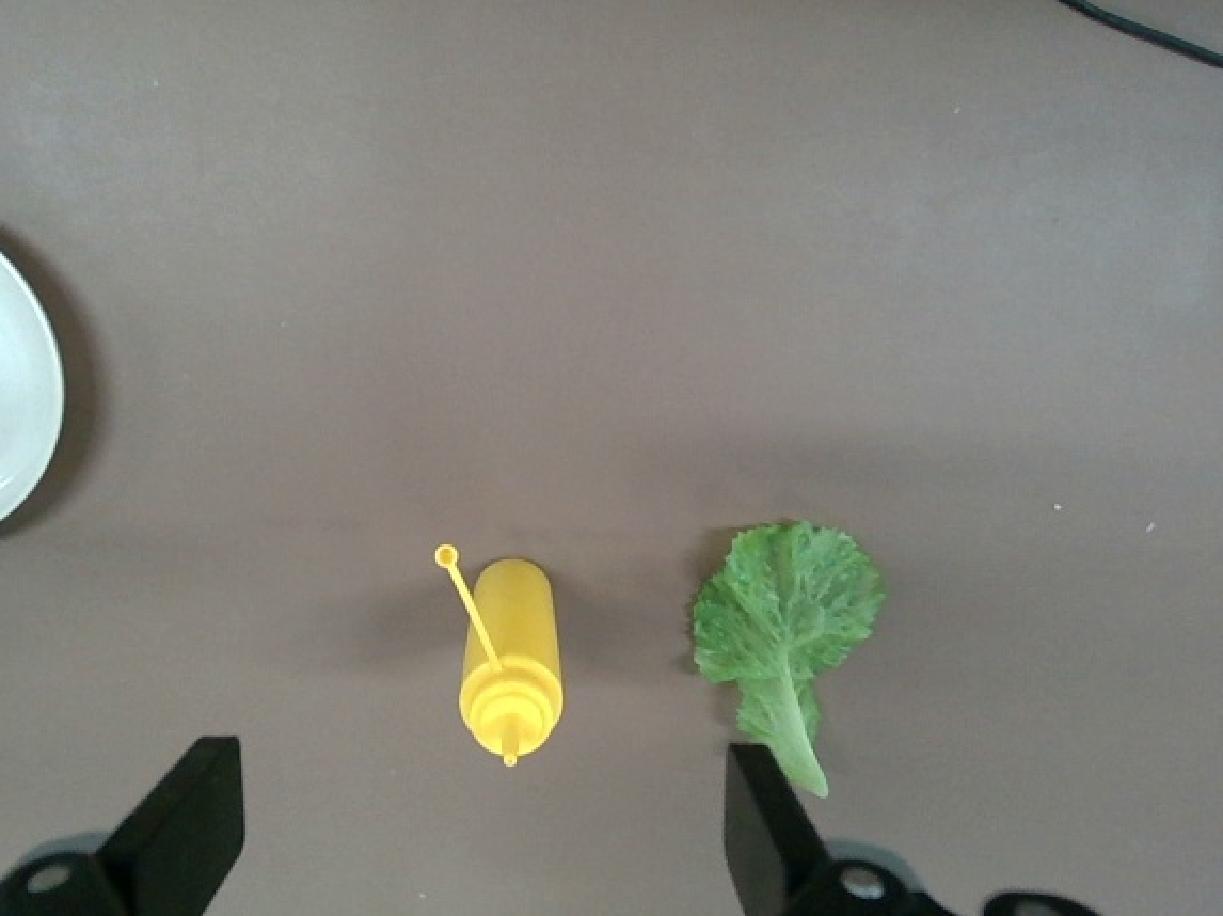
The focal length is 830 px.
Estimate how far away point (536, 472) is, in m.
0.495
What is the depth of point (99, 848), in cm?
11.4
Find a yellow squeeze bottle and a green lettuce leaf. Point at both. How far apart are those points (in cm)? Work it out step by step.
Yellow squeeze bottle: pixel (513, 686), depth ≈ 36.4 cm
Green lettuce leaf: pixel (792, 596), depth ≈ 50.2 cm
Offset in the image plane ≈ 16.6 cm
Depth offset = 50.2 - 36.4 = 13.8 cm
Straight-line distance = sqrt(offset in the image plane^2 + depth offset^2) = sqrt(16.6^2 + 13.8^2) = 21.6 cm
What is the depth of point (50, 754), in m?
0.523
